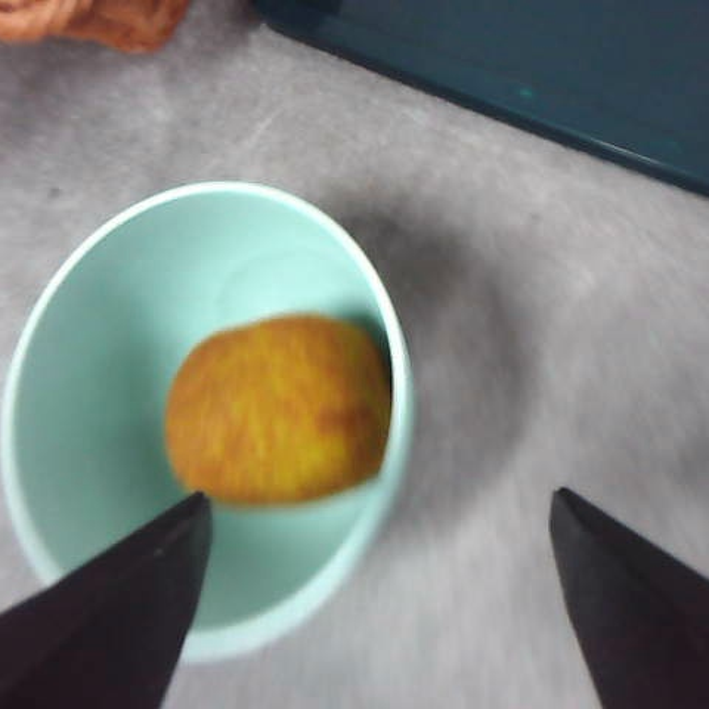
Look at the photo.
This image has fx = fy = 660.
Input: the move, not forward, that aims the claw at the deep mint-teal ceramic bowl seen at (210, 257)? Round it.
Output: left 5 centimeters / up 2 centimeters
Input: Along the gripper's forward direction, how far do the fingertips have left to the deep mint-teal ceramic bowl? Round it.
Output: 10 centimeters
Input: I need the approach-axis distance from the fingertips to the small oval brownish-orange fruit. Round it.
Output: 6 centimeters
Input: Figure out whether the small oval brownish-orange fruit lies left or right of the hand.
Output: left
